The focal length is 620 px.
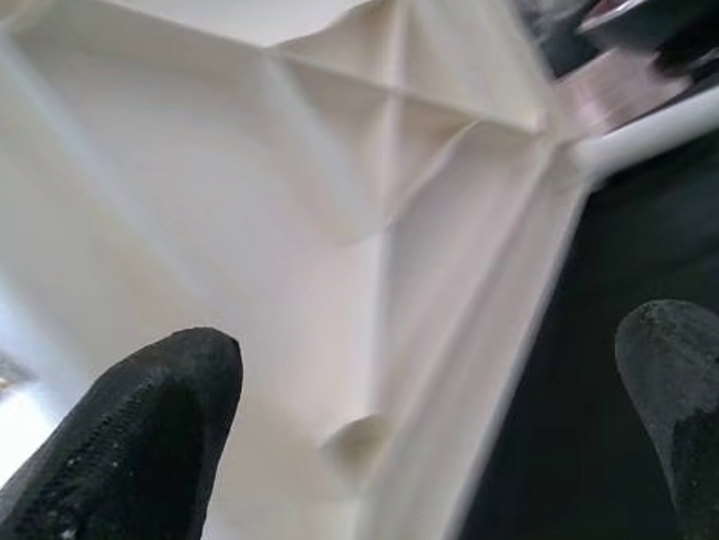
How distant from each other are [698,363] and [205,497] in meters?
0.069

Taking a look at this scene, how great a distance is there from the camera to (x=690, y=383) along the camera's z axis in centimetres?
7.8

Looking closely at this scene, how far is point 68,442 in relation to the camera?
66 mm

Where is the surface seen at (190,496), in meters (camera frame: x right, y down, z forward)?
(-0.022, 0.030, 0.082)

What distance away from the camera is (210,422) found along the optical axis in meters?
0.088

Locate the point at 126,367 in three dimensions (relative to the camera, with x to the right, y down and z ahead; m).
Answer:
(-0.030, 0.013, 0.080)

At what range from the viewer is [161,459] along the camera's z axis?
2.88 inches

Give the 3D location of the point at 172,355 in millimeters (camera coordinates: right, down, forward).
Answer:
(-25, 12, 85)

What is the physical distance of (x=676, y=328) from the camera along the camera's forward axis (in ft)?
0.275

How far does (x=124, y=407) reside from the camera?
71mm

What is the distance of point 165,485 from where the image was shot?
75 mm

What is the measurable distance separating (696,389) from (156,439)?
0.219 ft

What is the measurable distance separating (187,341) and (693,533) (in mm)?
74

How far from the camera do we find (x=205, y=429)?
8.6 cm

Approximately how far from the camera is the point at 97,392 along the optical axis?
0.075 meters
